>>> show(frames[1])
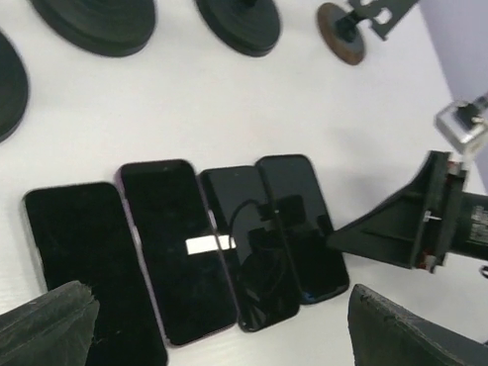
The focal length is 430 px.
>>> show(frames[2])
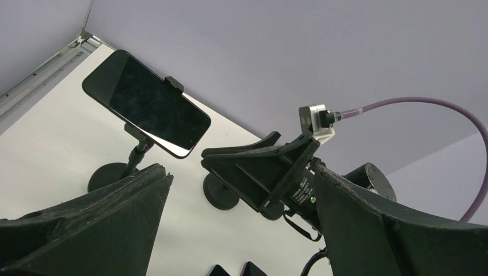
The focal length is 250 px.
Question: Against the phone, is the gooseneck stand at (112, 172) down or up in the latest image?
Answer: down

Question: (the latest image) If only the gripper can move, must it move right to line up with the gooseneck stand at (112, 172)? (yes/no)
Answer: no

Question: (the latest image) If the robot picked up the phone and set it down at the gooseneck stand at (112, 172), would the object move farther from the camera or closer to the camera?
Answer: farther

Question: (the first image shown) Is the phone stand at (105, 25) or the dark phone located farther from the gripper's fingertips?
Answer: the phone stand

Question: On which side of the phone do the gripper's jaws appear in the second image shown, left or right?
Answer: right

